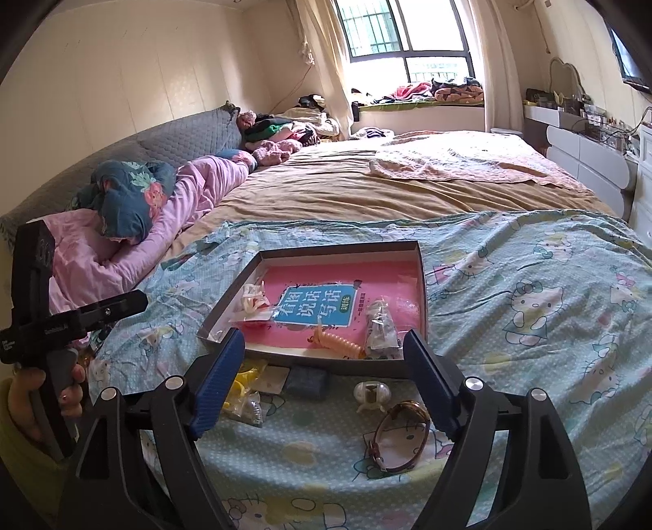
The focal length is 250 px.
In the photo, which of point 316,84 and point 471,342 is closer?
point 471,342

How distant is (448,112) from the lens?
205.1 centimetres

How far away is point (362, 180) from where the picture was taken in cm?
82.4

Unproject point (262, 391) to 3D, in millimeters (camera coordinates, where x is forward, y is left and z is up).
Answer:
(260, 71, -142)

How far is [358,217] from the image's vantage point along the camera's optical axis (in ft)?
1.973

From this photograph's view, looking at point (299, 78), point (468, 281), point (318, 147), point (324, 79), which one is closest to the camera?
point (468, 281)

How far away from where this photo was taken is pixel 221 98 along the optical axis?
190.3 centimetres

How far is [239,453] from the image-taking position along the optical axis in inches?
7.91

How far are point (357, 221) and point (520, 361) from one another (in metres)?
0.466

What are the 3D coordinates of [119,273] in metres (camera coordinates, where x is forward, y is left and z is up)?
(0.511, 0.553, -0.013)

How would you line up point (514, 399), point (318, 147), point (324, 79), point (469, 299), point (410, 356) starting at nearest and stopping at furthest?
point (514, 399), point (410, 356), point (469, 299), point (318, 147), point (324, 79)

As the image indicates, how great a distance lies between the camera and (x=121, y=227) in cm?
49.8

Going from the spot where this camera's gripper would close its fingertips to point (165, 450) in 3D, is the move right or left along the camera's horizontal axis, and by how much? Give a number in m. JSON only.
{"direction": "left", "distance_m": 0.044}

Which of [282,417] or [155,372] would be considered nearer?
[282,417]

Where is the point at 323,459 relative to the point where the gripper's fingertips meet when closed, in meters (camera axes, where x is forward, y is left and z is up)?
(0.057, 0.001, -0.145)

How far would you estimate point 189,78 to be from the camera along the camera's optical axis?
151.5 cm

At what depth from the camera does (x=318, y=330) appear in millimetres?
304

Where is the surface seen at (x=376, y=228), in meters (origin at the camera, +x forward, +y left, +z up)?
(0.529, -0.114, 0.088)

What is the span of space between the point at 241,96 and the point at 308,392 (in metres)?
2.881

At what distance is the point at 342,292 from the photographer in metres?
0.380

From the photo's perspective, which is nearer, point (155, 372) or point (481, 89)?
point (155, 372)

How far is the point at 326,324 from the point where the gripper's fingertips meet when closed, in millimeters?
213

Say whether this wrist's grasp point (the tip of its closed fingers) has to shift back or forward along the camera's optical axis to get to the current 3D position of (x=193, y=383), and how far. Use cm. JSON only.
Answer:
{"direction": "back", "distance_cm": 5.3}

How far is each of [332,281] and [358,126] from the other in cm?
272.7

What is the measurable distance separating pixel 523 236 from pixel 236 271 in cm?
59.3

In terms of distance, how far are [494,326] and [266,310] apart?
32.0 centimetres

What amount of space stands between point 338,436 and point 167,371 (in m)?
0.279
